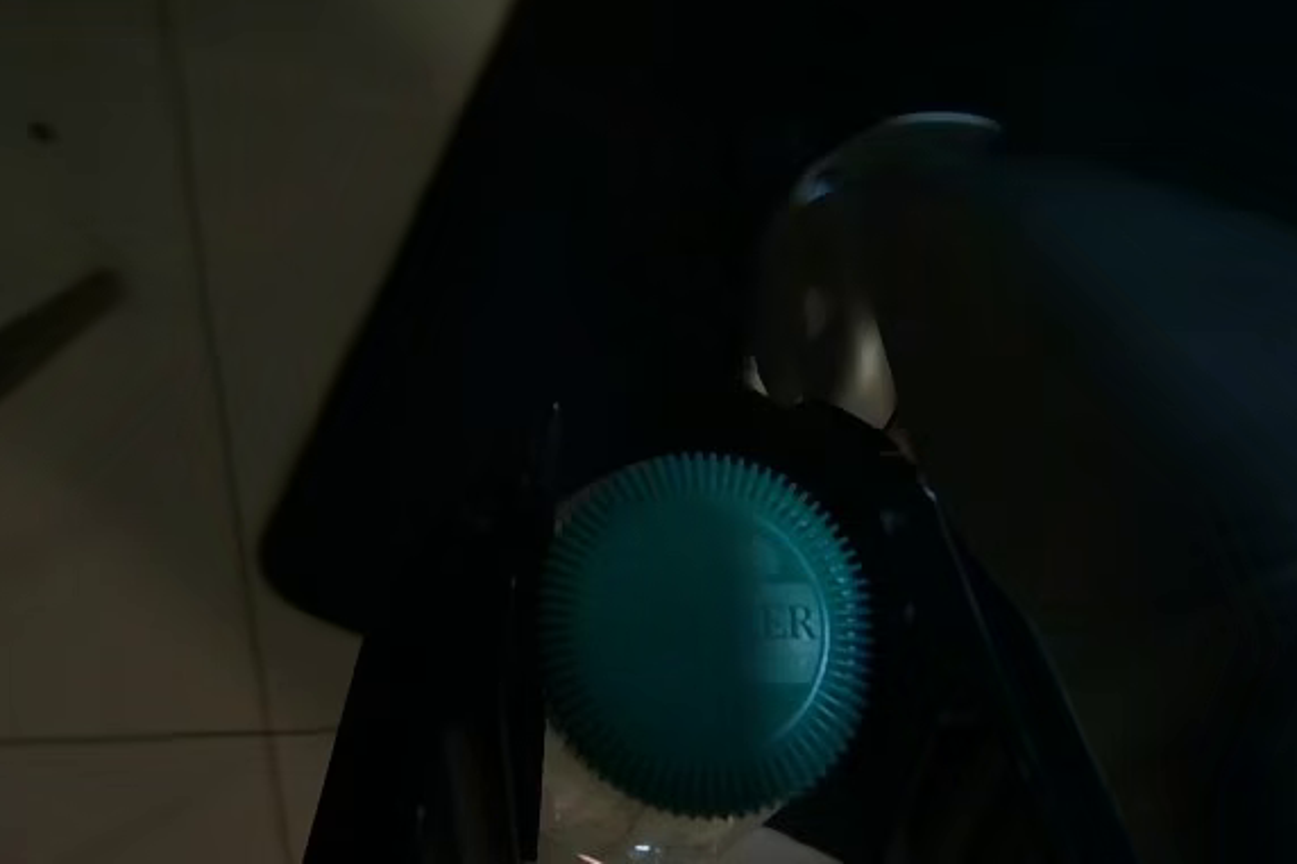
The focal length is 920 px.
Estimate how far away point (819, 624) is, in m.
0.074
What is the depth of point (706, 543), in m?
0.076
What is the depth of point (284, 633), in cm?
69.6
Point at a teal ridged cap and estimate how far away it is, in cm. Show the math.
Location: (706, 602)
Endpoints: (705, 454), (705, 815)
Span in the image = 815 - 454 = 361 px
Physical span ≈ 3.0 cm
Depth = focal length × physical span / span in the image = 920 × 3.0 / 361 = 7.6 cm
